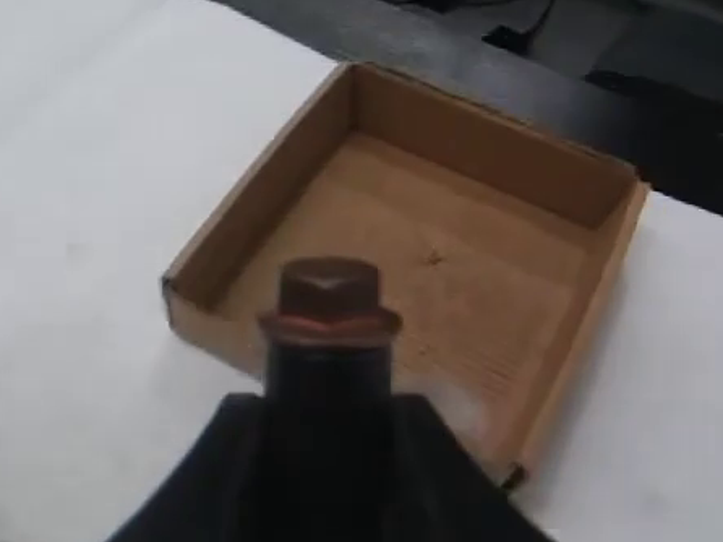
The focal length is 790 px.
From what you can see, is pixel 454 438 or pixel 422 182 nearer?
pixel 454 438

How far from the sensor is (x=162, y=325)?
34.6 centimetres

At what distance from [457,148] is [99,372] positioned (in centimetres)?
20.4

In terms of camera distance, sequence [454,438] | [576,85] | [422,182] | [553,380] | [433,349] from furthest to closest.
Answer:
1. [576,85]
2. [422,182]
3. [433,349]
4. [553,380]
5. [454,438]

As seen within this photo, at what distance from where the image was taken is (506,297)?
375 mm

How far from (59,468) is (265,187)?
148 millimetres

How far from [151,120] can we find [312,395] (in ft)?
1.102

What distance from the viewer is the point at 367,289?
0.118 metres

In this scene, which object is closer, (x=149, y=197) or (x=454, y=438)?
(x=454, y=438)

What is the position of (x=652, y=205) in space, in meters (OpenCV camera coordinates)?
(0.150, -0.034, 0.418)

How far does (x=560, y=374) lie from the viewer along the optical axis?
0.310 metres

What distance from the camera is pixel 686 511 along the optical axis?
1.068 feet

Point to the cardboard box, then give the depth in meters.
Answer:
(440, 245), 0.389 meters

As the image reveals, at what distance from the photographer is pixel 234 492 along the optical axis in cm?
8.9

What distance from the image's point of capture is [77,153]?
0.396 metres

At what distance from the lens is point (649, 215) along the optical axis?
1.359 ft

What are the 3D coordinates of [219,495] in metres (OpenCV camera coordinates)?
(-0.015, 0.024, 0.087)

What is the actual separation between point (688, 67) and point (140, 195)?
2.514ft
